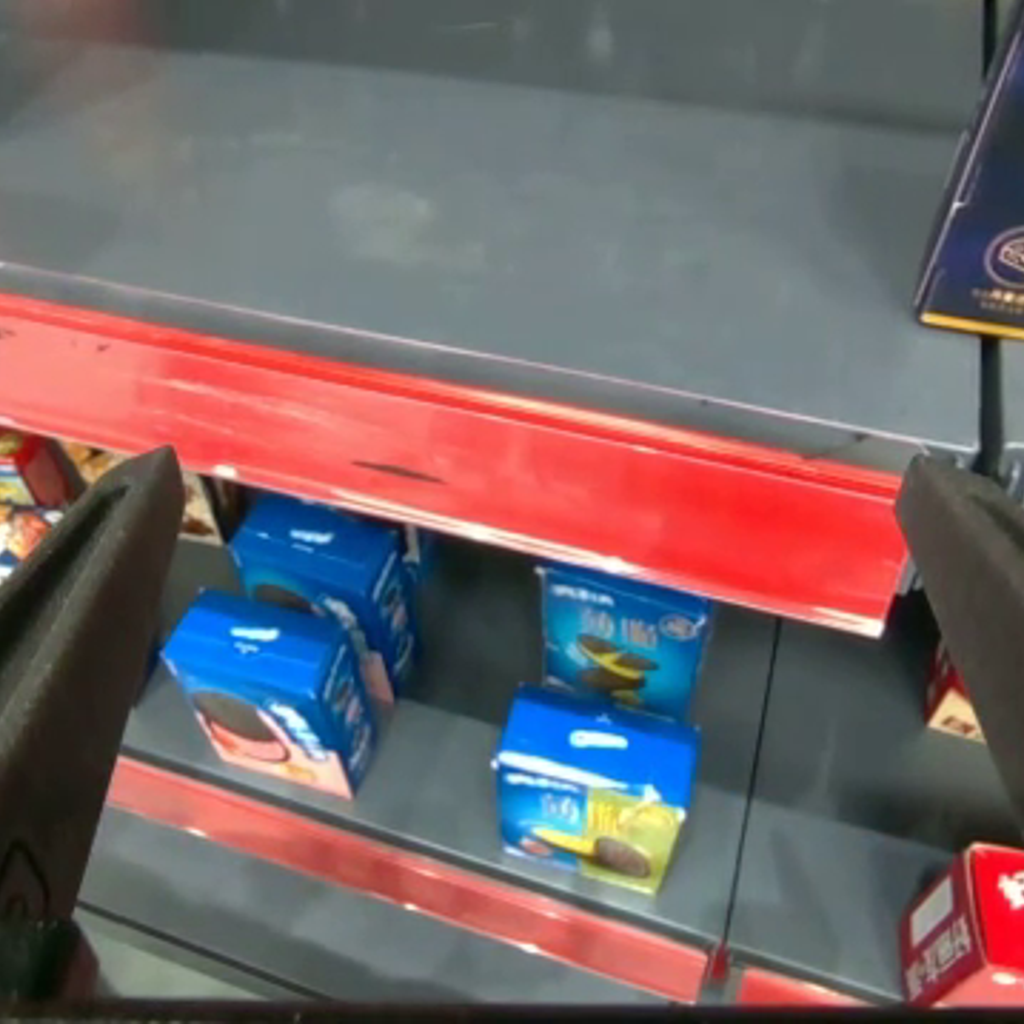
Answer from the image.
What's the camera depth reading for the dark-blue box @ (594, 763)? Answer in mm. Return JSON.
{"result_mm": 495}
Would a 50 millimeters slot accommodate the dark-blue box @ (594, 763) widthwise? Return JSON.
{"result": false}
